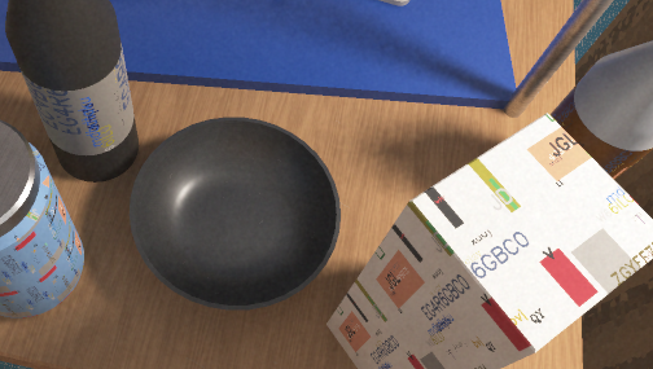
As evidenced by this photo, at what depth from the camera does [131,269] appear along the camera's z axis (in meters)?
0.42

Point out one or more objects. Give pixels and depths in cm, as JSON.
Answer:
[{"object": "box", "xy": [491, 267], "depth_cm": 25.2}, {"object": "bowl", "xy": [235, 214], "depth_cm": 45.1}]

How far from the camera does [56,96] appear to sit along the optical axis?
13.81 inches

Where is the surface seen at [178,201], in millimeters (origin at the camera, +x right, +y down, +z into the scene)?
(-105, 12, 445)

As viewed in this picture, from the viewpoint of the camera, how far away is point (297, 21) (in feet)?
1.74

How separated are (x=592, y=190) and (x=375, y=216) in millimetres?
213

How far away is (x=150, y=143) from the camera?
469 millimetres

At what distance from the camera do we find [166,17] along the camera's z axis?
0.51 meters

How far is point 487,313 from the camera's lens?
253 mm

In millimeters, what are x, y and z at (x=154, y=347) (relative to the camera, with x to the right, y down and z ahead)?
(-111, 105, 405)

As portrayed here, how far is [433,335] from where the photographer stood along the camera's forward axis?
303mm

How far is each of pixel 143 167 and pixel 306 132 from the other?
134 millimetres

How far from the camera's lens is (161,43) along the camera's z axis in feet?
1.63
